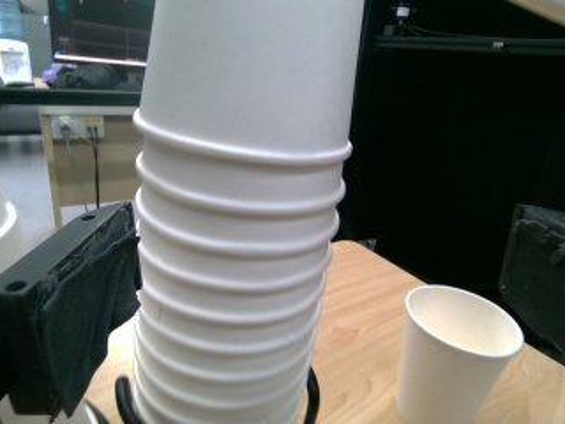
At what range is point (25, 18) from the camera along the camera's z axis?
3573mm

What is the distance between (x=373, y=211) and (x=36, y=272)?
1.63 m

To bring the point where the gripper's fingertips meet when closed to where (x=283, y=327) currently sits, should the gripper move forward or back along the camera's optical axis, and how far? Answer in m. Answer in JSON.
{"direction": "forward", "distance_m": 0.035}

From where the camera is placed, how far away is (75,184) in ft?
4.71

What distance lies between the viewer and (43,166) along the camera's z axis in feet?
9.11

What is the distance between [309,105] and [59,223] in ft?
5.29

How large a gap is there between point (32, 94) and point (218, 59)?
1072 millimetres

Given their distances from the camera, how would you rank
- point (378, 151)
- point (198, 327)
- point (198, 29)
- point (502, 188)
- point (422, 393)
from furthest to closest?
point (378, 151), point (502, 188), point (422, 393), point (198, 327), point (198, 29)

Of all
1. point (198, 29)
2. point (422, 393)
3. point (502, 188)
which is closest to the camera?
point (198, 29)

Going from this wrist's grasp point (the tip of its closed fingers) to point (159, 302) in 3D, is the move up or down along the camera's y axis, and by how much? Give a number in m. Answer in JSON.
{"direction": "down", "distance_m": 0.025}

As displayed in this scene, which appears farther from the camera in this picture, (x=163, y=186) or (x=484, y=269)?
(x=484, y=269)

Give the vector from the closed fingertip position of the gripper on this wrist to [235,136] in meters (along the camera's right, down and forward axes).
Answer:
(-0.024, -0.031, 0.006)

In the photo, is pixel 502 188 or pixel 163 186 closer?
pixel 163 186

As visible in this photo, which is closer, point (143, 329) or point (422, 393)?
point (143, 329)

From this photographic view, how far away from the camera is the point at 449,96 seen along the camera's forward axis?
1256 mm

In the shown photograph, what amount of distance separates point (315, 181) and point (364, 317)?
383 millimetres

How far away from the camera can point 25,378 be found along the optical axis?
64 mm

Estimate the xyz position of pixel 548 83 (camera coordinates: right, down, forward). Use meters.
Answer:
(0.700, -0.337, 1.005)

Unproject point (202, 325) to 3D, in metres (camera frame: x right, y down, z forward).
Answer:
(-0.030, 0.042, 0.142)

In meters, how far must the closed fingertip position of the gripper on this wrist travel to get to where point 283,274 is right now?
0.03

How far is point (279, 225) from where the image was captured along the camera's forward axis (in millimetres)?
131

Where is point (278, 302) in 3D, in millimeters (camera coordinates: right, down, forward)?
(-2, 34, 143)

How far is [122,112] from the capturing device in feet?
4.71

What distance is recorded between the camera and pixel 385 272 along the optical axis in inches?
23.06

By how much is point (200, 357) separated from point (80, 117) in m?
1.44

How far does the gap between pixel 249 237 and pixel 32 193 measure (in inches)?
105.91

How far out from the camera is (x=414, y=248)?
57.45 inches
